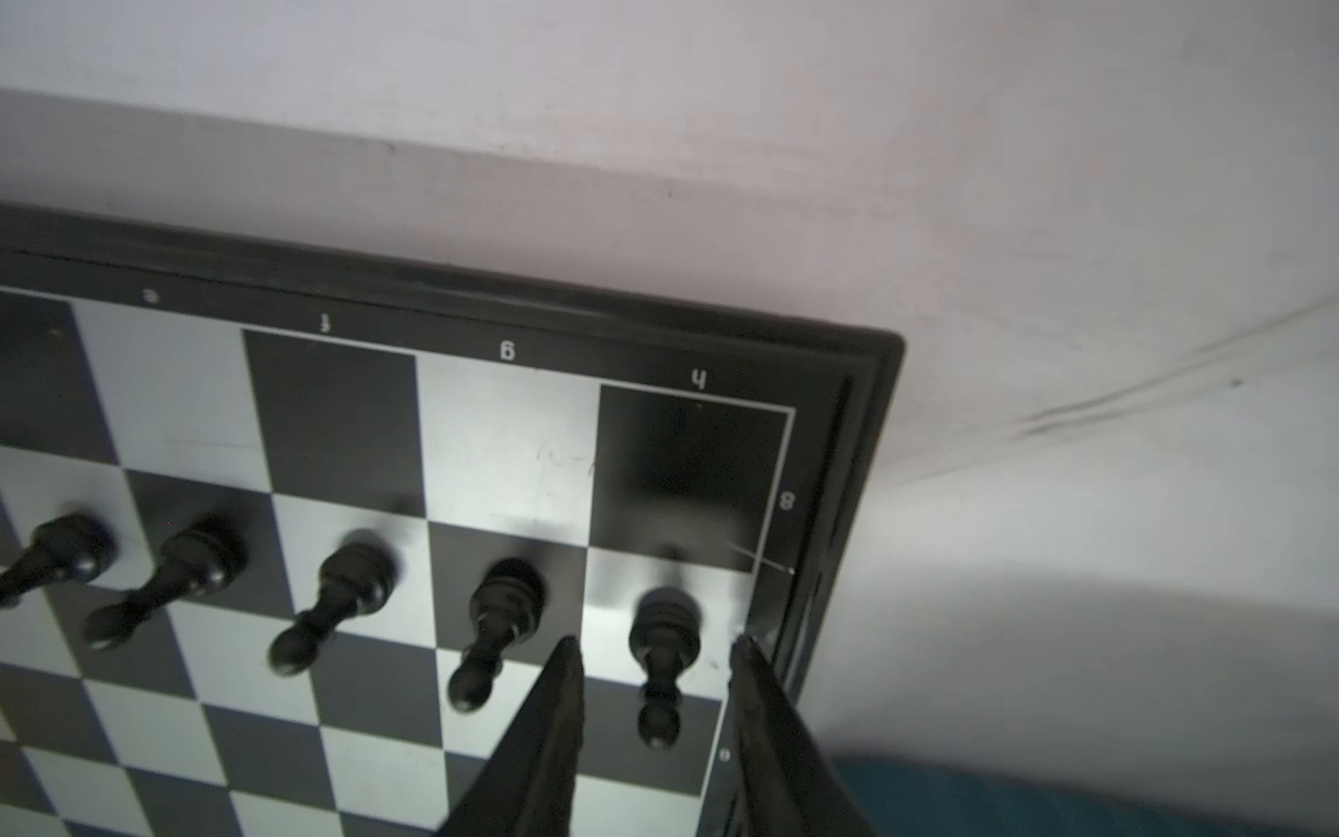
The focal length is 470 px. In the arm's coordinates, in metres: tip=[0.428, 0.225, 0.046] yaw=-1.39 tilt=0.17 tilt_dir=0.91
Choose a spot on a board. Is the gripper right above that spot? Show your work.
Board: at (481, 420)
Going straight down, the gripper lands at: (646, 663)
Error right in the image ≈ -0.035 m
Error up in the image ≈ 0.044 m
Image right, in the arm's axes = (cos(yaw), sin(yaw)) = (cos(-1.39), sin(-1.39)) = (0.180, -0.984)
Image up, in the arm's axes = (-sin(yaw), cos(yaw)) = (0.984, 0.180)
Move = error right × image right + error up × image up = -0.035 × (0.180, -0.984) + 0.044 × (0.984, 0.180) = (0.037, 0.042) m
Goal = tip + move = (0.428, 0.225) + (0.037, 0.042) = (0.465, 0.267) m
Length of the move = √(0.037² + 0.042²) = 0.056 m
Lined up (within 0.02 m)? 0.056 ≥ 0.02, so no
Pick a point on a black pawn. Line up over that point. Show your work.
Black pawn: at (509, 597)
Going straight down, the gripper lands at: (646, 663)
Error right in the image ≈ -0.031 m
Error up in the image ≈ 0.008 m
Image right, in the arm's axes = (cos(yaw), sin(yaw)) = (cos(-1.39), sin(-1.39)) = (0.180, -0.984)
Image up, in the arm's axes = (-sin(yaw), cos(yaw)) = (0.984, 0.180)
Move = error right × image right + error up × image up = -0.031 × (0.180, -0.984) + 0.008 × (0.984, 0.180) = (0.002, 0.032) m
Goal = tip + move = (0.428, 0.225) + (0.002, 0.032) = (0.430, 0.257) m
Length of the move = √(0.002² + 0.032²) = 0.032 m
Lined up to begin with (within 0.02 m)? 0.032 ≥ 0.02, so no
